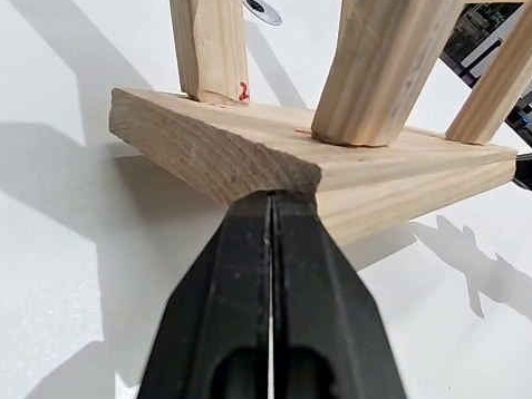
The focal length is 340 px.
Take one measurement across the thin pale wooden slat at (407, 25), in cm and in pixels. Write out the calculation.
Physical span: about 3.0 cm
Endpoints: (355, 3), (444, 41)
Span in pixels = sqrt((444 - 355)^2 + (41 - 3)^2) = 97 px
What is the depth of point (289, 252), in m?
0.067
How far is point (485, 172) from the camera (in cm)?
18.9
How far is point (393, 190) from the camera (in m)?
0.113
